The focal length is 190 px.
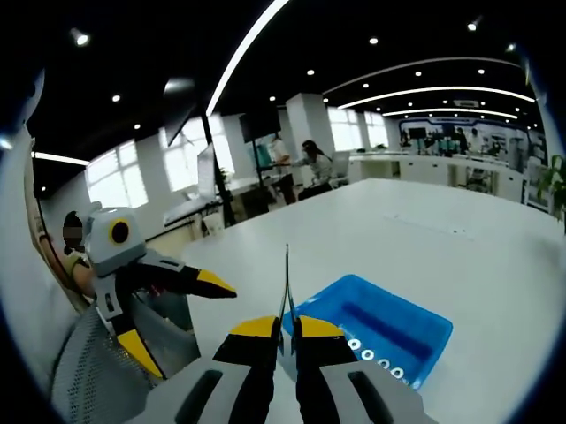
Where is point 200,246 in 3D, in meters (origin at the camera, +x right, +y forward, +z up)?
(-0.294, 0.596, -0.069)

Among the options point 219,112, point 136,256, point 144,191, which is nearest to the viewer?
point 136,256

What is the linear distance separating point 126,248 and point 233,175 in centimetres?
416.1

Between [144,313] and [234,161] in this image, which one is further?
[234,161]

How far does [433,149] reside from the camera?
3.625 metres

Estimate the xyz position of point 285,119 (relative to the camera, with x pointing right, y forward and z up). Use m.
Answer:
(-0.004, 4.164, 2.716)

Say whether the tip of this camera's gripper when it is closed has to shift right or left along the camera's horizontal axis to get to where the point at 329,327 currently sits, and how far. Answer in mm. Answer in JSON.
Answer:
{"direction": "right", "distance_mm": 19}

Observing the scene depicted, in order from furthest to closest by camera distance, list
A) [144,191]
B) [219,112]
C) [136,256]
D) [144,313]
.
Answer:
[219,112] > [144,191] > [144,313] > [136,256]

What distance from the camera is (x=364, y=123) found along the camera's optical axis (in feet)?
16.566

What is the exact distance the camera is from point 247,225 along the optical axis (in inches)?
27.83

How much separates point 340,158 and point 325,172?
0.900 feet

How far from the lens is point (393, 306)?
0.184 meters

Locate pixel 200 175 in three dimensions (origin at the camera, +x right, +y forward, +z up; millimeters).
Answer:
(-440, 868, 267)

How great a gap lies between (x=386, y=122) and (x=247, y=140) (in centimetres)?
580.8

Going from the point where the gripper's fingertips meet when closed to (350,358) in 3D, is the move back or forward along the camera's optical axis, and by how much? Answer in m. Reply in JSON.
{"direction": "back", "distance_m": 0.069}

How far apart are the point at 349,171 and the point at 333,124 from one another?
252.4cm

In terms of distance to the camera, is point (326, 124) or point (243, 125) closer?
point (243, 125)

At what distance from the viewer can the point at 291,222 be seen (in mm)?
644

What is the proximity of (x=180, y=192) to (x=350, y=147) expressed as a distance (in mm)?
4737

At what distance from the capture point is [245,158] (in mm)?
4054

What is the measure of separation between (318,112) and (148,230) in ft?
15.077

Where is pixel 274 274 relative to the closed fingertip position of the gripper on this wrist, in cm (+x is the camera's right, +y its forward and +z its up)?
(-2.6, 25.1, -3.6)

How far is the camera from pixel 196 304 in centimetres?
31.7

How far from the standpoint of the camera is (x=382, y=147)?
4.553 m

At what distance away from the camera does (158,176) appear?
317.4 centimetres

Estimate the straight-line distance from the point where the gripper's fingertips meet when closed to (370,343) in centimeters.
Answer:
14.2

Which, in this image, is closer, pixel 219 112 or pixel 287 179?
pixel 287 179
